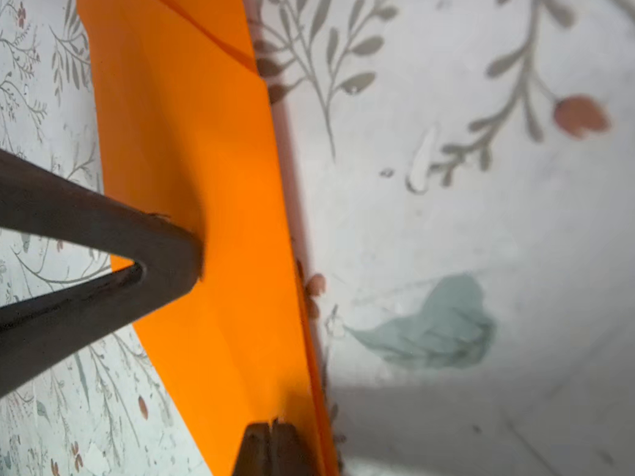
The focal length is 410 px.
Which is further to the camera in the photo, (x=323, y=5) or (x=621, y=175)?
(x=323, y=5)

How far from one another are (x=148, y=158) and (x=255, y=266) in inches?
2.31

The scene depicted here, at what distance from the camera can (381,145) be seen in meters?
0.078

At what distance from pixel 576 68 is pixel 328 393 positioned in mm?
70

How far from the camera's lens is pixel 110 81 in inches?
5.50

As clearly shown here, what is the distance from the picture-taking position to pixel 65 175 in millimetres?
185

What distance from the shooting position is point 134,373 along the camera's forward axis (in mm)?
152

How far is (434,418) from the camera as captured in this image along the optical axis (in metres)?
0.076

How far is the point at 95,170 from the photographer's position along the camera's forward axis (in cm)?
16.2

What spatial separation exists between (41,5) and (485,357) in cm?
24.5

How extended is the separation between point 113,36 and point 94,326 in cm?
9.4

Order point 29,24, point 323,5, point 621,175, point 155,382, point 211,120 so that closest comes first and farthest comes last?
point 621,175, point 323,5, point 211,120, point 155,382, point 29,24

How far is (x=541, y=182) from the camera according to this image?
0.062m

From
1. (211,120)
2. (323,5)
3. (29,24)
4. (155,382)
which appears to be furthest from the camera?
(29,24)

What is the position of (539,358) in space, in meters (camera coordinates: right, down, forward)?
(0.032, 0.016, 0.065)

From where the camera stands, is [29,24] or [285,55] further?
[29,24]

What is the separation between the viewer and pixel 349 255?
84 mm

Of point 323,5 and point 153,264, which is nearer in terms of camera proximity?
point 323,5

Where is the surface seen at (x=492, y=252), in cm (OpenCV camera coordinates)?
(2.7, 0.2, 6.7)

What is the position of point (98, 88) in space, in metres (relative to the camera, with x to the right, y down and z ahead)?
(-0.085, -0.054, 0.148)

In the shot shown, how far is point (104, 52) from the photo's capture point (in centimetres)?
14.1

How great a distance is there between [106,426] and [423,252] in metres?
0.168
